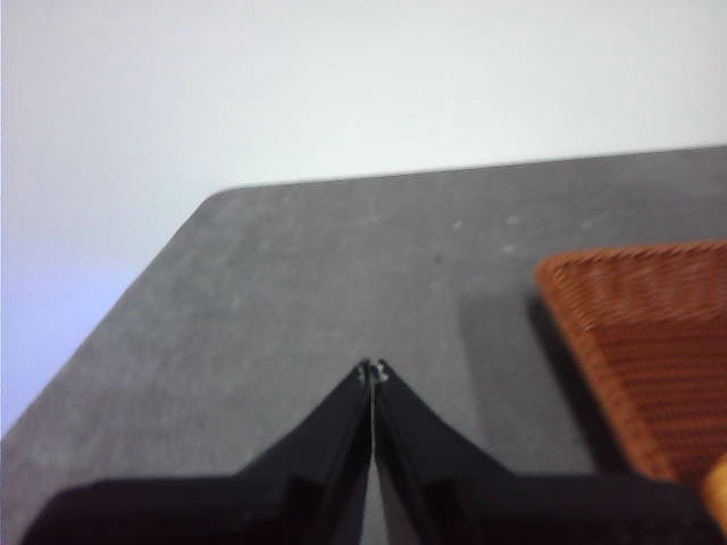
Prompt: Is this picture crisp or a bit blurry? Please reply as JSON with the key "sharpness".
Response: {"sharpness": "a bit blurry"}

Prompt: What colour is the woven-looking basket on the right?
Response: The basket is orange-brown.

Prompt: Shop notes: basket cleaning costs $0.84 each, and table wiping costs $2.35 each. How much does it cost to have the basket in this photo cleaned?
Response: Cleaning the basket costs $0.84.

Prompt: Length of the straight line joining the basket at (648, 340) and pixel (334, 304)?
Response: approx 26.4 cm

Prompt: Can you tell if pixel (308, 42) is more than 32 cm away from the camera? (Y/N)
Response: Y

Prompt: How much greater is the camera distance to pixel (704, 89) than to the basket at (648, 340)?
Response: Estimated 33.0 cm.

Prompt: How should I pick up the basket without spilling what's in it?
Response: Keep it level, lift slowly

